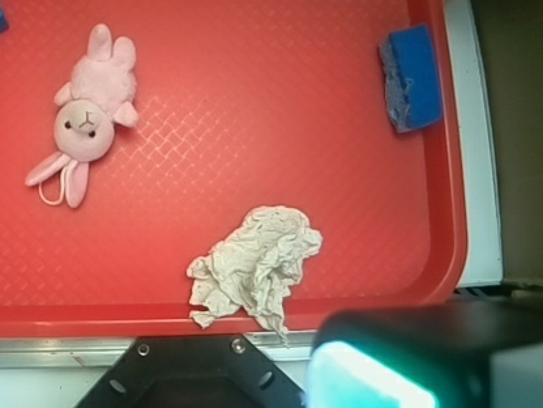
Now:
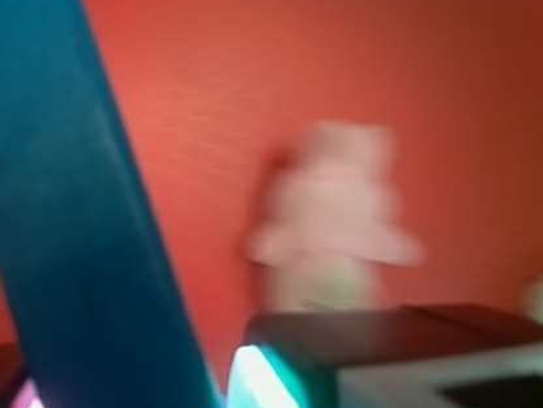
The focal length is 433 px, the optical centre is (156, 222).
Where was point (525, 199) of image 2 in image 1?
[249, 147]
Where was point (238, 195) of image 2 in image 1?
[65, 76]
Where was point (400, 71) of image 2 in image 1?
[184, 43]
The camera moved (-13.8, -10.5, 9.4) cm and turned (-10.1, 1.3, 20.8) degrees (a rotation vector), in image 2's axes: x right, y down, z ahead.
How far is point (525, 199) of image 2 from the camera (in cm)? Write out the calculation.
In image 1: (249, 147)
Lens distortion: too large to triangulate
Depth by eye ≈ 17.8 cm
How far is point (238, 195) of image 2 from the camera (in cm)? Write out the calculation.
In image 1: (65, 76)
Lens distortion: small
With the camera's turn undone = (65, 76) rotated by (10.1, -1.3, -20.8) degrees = (-16, 34)
Disparity in x = -16 - 238 = -254 px
Pixels from centre = -16 - 156 = -172 px
Depth = (focal length × move right - pixels from centre × move ahead) / disparity = (433 × (-13.8) - (-172) × 9.4) / (-254) = (-5975.4 - (-1616.8)) / (-254) = -4358.6 / (-254) = 17.2 cm
